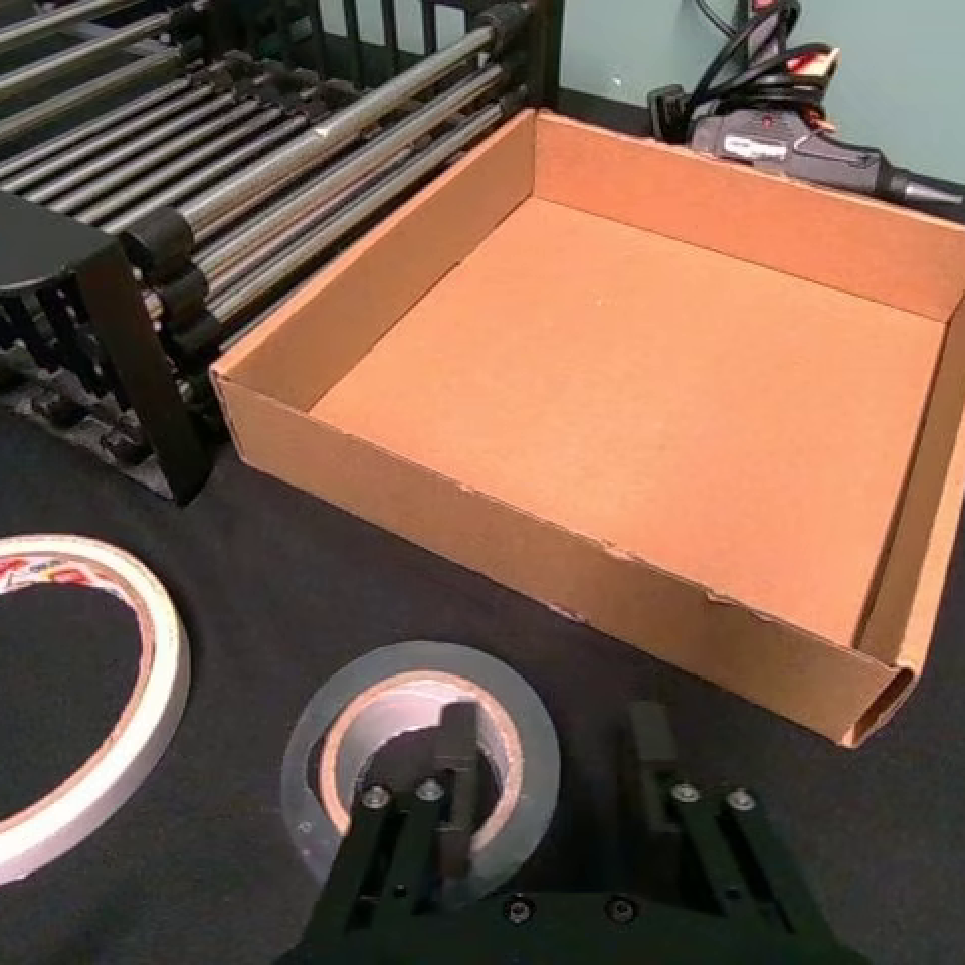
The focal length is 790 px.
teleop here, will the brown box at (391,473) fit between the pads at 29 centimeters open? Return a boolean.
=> True
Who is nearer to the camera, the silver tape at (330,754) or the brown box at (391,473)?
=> The silver tape
